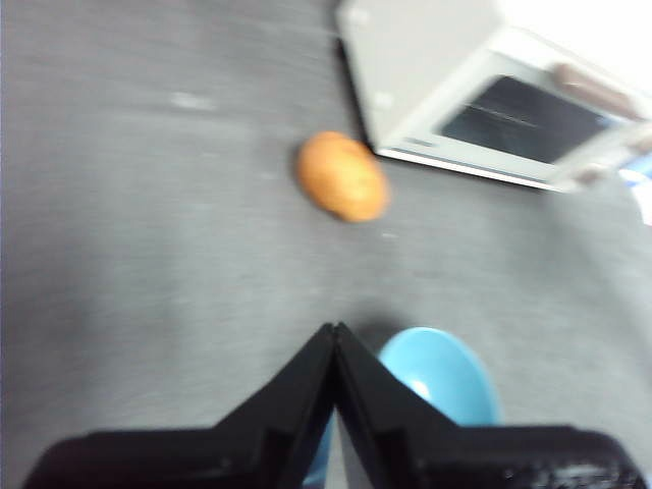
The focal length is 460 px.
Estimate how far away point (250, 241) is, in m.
0.387
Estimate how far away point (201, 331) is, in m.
0.330
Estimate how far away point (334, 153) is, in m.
0.419
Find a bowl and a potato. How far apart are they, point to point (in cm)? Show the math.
Bowl: at (443, 374), depth ≈ 39.5 cm
Potato: at (342, 175), depth ≈ 41.4 cm
Difference across the image ≈ 19.3 cm
Depth difference = 41.4 − 39.5 = 1.9 cm
Distance = √(difference across the image² + depth difference²) = √(19.3² + 1.9²) = 19.4 cm
